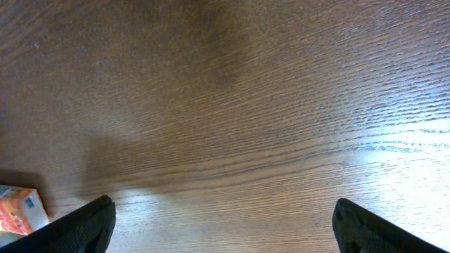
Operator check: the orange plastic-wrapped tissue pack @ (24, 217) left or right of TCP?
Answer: Left.
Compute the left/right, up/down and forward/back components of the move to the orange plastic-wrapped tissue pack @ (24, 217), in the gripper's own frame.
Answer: Left: 22.8 centimeters, down: 13.2 centimeters, forward: 11.8 centimeters.
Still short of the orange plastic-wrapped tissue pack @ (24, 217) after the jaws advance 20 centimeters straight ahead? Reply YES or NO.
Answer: NO.
